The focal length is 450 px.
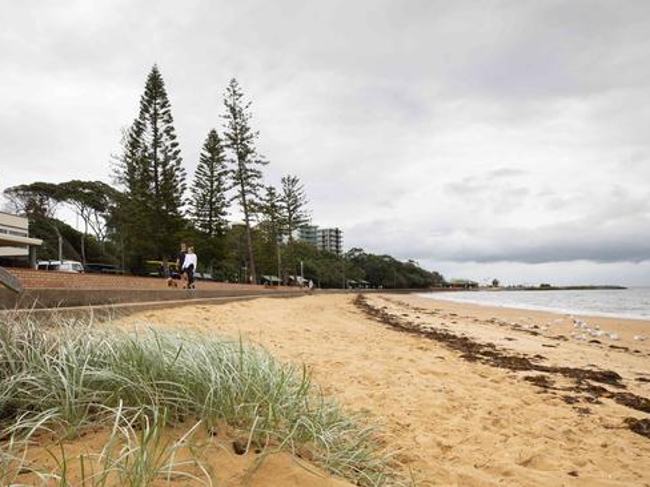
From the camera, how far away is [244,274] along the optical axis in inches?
2225

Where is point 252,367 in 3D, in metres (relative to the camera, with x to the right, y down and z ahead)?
(-0.44, 0.75, 2.67)

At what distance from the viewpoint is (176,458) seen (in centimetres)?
175

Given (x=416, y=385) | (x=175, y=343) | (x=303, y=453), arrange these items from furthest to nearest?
1. (x=416, y=385)
2. (x=175, y=343)
3. (x=303, y=453)

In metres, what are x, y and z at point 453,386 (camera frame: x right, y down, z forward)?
(1.33, 1.49, 4.70)

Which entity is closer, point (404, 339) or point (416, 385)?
point (416, 385)

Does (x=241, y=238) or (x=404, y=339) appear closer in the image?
(x=404, y=339)

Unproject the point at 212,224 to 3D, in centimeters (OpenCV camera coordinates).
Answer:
(-908, -154, 3579)

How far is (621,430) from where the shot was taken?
148 inches

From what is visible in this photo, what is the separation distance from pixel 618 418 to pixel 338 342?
3.84 m

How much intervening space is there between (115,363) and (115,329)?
3.39ft

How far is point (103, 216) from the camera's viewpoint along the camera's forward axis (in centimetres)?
5484

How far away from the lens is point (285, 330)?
7.87 m

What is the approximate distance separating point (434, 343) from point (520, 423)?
4.74 m

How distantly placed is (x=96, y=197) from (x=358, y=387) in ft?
183

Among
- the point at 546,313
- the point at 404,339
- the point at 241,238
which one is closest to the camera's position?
the point at 404,339

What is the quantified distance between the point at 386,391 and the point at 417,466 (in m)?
1.58

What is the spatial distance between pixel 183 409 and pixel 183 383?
136 millimetres

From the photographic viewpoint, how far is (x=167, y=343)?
290 cm

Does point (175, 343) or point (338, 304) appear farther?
point (338, 304)

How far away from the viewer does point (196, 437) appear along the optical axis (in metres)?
2.00

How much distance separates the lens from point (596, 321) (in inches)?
654

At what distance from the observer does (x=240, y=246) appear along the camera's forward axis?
183 ft
